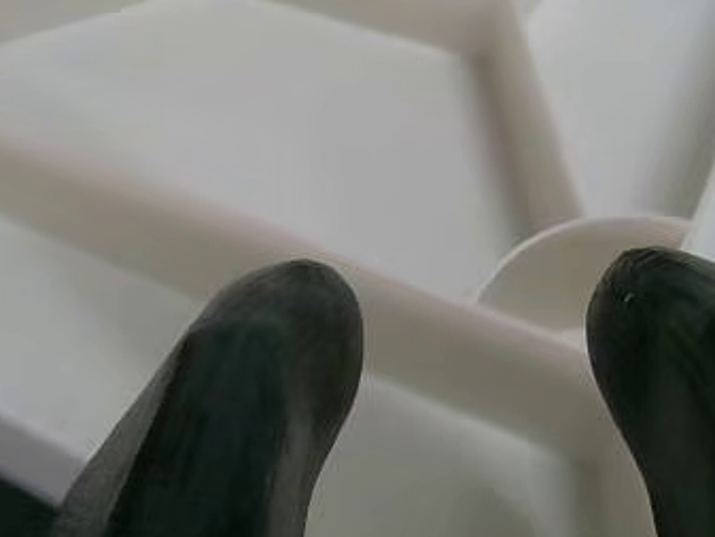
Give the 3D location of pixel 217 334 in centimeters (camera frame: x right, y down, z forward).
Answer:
(-1.2, 0.6, 7.6)

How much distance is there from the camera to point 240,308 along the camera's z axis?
0.08 metres

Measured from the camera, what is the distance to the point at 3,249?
0.490 ft

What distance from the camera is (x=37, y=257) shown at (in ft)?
0.48

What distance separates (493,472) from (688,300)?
0.05m

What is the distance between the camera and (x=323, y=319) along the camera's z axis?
3.52 inches

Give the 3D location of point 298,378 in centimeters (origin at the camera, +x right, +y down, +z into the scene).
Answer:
(-0.5, 1.0, 7.7)

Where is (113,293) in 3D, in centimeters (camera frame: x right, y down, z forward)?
(-3.9, 0.4, 14.1)

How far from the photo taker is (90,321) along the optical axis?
0.14 meters

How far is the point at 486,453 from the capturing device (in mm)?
119

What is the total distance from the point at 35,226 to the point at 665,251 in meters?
0.11

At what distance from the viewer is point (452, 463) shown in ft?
0.39

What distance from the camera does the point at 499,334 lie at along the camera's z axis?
0.400ft

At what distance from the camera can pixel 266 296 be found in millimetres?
87
